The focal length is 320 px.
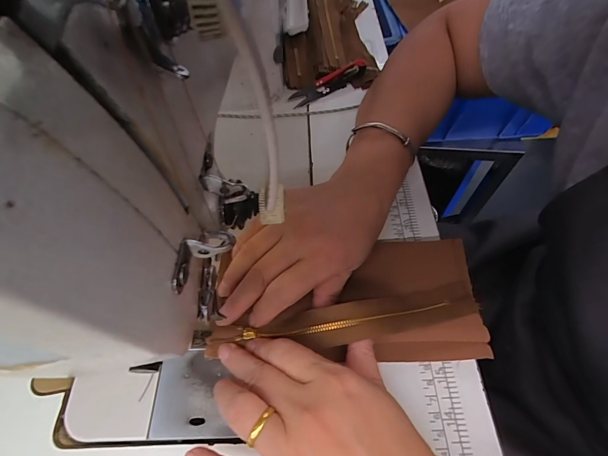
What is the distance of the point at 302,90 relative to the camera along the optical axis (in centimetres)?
38.9

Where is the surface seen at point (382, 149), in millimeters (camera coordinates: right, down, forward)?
(67, -67, 275)

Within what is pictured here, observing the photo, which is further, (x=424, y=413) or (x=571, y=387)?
(x=571, y=387)

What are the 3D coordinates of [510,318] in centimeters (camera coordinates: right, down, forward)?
(25.2, 11.1, 38.8)

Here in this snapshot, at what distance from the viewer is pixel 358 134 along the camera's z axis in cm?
29.0

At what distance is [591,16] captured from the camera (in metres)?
0.220

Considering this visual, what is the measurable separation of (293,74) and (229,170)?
16.3cm

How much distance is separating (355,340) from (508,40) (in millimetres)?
276

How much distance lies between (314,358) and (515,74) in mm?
289

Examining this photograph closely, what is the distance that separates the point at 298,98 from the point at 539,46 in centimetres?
23.4

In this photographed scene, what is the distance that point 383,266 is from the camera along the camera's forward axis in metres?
0.268

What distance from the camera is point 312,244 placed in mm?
219

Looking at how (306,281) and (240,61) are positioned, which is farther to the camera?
(240,61)

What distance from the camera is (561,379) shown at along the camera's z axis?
0.327 m

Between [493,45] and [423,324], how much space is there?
24.7 cm

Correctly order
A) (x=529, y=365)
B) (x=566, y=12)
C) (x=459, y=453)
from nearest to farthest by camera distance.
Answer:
(x=459, y=453) → (x=566, y=12) → (x=529, y=365)

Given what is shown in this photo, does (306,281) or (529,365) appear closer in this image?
(306,281)

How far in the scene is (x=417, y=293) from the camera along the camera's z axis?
0.845 ft

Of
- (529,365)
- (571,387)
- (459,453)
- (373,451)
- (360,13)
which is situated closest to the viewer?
(373,451)

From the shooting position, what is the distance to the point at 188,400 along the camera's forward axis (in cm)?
22.5

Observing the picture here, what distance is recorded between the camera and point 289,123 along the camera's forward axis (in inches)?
14.53

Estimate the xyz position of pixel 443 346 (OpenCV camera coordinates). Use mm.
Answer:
(102, 87, 234)

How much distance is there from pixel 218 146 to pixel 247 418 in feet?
0.870
